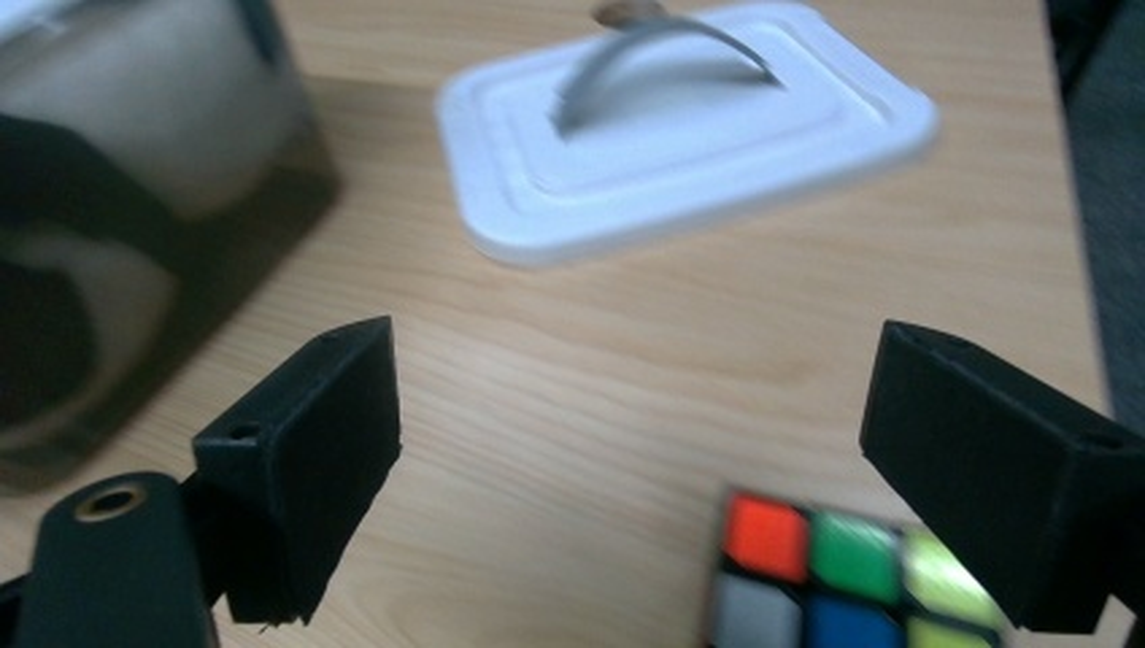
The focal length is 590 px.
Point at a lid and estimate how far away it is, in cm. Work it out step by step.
Location: (689, 128)
Endpoints: (451, 168), (865, 54)
Size in the image = √((865 - 451)² + (168 - 54)²) = 429 px
True size ≈ 24.2 cm
Distance = focal length × true size / size in the image = 590 × 24.2 / 429 = 33.3 cm
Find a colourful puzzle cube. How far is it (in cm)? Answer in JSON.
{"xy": [835, 573], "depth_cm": 12.0}
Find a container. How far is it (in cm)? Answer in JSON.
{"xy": [133, 203], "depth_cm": 21.5}
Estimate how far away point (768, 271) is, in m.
0.249
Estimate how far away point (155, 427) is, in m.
0.232
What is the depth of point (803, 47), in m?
0.345
